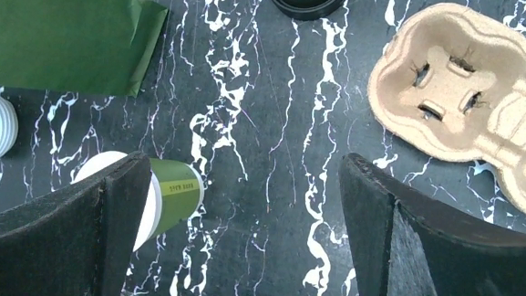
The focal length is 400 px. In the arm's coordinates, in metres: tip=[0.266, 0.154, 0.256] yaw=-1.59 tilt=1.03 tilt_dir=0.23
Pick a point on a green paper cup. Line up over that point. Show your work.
Green paper cup: pixel (177, 191)
Spot straight below the gripper: (349, 157)
Error right in the picture ~ -0.147 m
Error up in the picture ~ -0.031 m
Picture right, in the arm's axes = (cos(yaw), sin(yaw)) = (cos(-1.59), sin(-1.59)) = (-0.019, -1.000)
Picture up, in the arm's axes = (-sin(yaw), cos(yaw)) = (1.000, -0.019)
Move = error right * picture right + error up * picture up = -0.147 * (-0.019, -1.000) + (-0.031) * (1.000, -0.019) = (-0.028, 0.148) m
New position = tip + move = (0.266, 0.154) + (-0.028, 0.148) = (0.238, 0.302) m
Distance to move = sqrt((-0.028)**2 + 0.148**2) = 0.151 m
Lined up already (within 0.02 m)? 0.151 >= 0.02, so no
